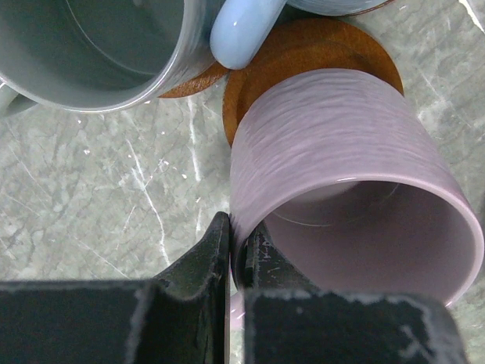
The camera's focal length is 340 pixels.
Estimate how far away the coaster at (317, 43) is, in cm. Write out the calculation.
Physical span ≈ 9.4 cm
Opposite edges: (224, 94), (382, 47)
Span in the image = sqrt((382 - 224)^2 + (94 - 47)^2) = 165 px
Depth = focal length * physical span / span in the image = 340 * 9.4 / 165 = 19.4 cm
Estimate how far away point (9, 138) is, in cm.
25.1
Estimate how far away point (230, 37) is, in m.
0.120
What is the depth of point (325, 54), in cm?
19.1
